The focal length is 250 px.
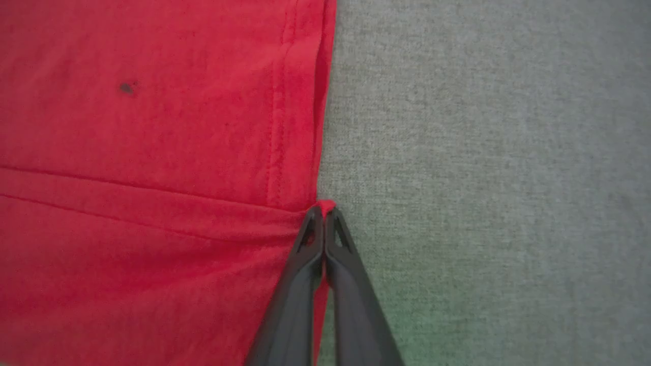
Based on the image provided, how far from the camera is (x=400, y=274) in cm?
9.9

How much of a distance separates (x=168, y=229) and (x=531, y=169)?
0.516ft

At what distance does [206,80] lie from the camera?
0.337ft

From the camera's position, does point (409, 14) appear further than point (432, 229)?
Yes

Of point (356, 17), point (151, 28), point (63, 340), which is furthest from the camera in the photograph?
point (356, 17)

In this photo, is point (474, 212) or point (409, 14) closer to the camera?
point (474, 212)

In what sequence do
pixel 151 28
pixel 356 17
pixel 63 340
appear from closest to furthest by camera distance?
pixel 63 340 → pixel 151 28 → pixel 356 17

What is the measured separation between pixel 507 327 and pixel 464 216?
0.048 m

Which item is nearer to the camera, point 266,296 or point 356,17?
point 266,296

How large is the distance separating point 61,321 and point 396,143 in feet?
0.468

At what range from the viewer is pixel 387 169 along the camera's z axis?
10.7 cm

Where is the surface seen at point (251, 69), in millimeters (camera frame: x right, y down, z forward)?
(-30, -47, 105)

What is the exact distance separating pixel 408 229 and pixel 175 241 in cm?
8.9

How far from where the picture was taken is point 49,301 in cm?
8.3

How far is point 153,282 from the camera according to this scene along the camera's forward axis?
8.8cm

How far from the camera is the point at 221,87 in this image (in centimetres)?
10.2

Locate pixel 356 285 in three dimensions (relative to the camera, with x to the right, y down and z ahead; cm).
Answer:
(0.8, 2.7, 6.5)

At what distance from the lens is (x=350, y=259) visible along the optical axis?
7.3cm

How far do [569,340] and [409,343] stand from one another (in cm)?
7.4

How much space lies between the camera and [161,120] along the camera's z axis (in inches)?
3.86

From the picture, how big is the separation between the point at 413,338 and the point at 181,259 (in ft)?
0.303

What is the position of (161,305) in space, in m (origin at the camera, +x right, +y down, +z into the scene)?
(-0.056, 0.043, 0.086)

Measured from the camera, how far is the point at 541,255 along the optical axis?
10.7 centimetres
